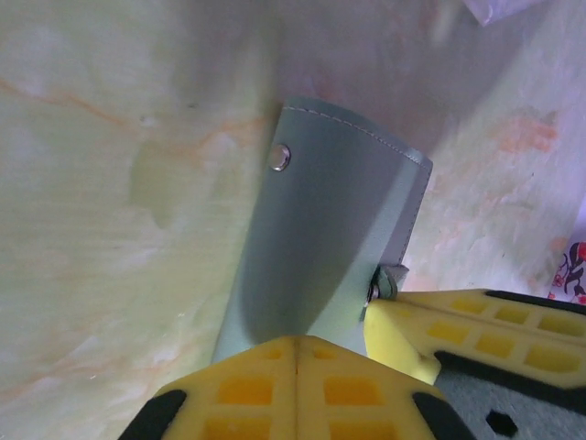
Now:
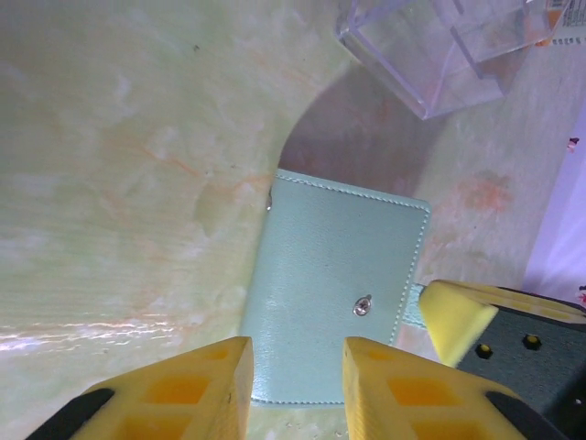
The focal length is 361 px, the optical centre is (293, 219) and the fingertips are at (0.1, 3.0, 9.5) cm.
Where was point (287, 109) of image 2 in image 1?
[281, 3]
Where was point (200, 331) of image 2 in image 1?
[175, 368]
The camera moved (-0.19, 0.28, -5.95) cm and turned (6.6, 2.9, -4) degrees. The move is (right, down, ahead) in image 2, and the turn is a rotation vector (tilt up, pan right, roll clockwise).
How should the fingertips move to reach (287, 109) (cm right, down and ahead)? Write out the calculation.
Same point in image 1: (281, 3)
Lens distortion: small
With the camera's turn undone = (281, 3) rotated by (-6.6, -2.9, 4) degrees = (277, 55)
Shift in y = 55 - 109 = -54 px
Pixels from centre = 55 - 219 = -164 px
Depth = (focal length * move down - pixels from centre * move ahead) / shift = (361 * 0.28 - (-164) * (-5.95)) / (-54) = (101.08 - 975.8) / (-54) = -874.72 / (-54) = 16.2 cm
Right of the camera = (x - centre x) * depth / focal length = (287 - 293) * 16.2 / 361 = -0.3 cm
Down from the camera = (y - centre y) * depth / focal length = (109 - 219) * 16.2 / 361 = -4.9 cm
Offset = (right, down, depth) - fingertips = (-0.3, -4.9, 16.2) - (0.1, 3.0, 9.5) = (-0.4, -7.9, 6.7) cm
Would closing now pinch that exact spot? no
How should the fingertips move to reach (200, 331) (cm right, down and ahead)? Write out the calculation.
Same point in image 1: (175, 368)
Lens distortion: small
With the camera's turn undone = (175, 368) rotated by (-6.6, -2.9, 4) degrees = (135, 413)
Shift in y = 413 - 331 = 82 px
Pixels from centre = 413 - 219 = 194 px
Depth = (focal length * move down - pixels from centre * move ahead) / shift = (361 * 0.28 - 194 * (-5.95)) / 82 = (101.08 - (-1154.3)) / 82 = 1255.38 / 82 = 15.3 cm
Right of the camera = (x - centre x) * depth / focal length = (200 - 293) * 15.3 / 361 = -3.9 cm
Down from the camera = (y - centre y) * depth / focal length = (331 - 219) * 15.3 / 361 = 4.7 cm
Offset = (right, down, depth) - fingertips = (-3.9, 4.7, 15.3) - (0.1, 3.0, 9.5) = (-4.0, 1.7, 5.8) cm
Would closing now pinch that exact spot? no
